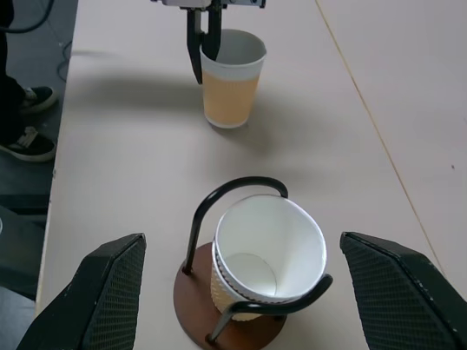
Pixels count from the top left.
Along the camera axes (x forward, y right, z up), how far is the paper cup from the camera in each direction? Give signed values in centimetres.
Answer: (34.7, 2.2, 13.2)
